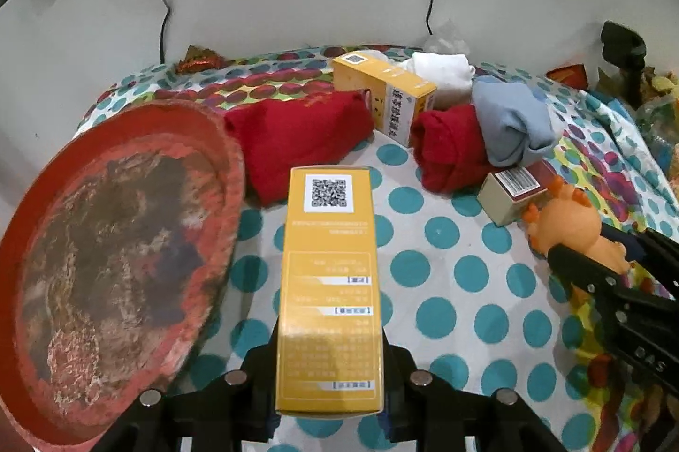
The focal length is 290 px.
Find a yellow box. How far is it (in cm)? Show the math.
Pixel: (331, 325)
Opposite edges: (280, 292), (379, 292)
Size in the image = 379 - 280 = 99 px
Physical size ≈ 3.0 cm
Distance from the camera = focal length · physical size / size in the image = 290 · 3.0 / 99 = 8.8 cm
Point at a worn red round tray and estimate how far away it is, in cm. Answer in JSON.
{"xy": [111, 261], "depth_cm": 18.1}
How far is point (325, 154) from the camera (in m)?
0.186
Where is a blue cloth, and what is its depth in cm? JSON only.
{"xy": [515, 124], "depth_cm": 12.6}
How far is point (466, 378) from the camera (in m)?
0.132
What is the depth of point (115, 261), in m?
0.180
